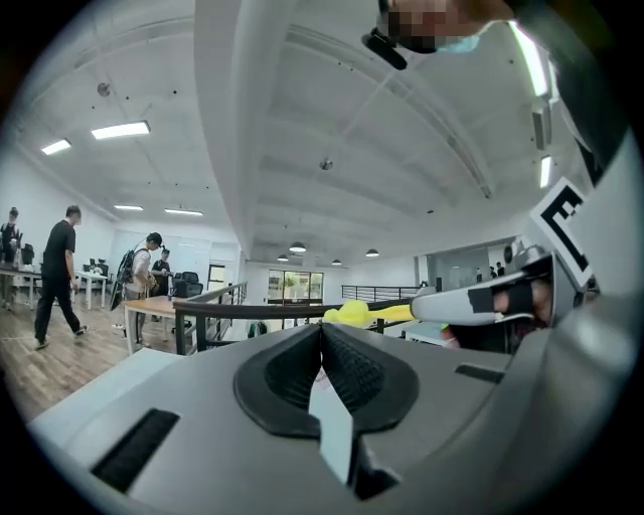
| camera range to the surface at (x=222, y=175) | 1.255 m |
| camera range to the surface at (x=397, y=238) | 5.639 m |
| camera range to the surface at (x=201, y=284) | 2.314 m |
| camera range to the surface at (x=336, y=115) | 1.886 m |
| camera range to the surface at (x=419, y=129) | 1.856 m |
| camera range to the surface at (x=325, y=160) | 2.037 m |
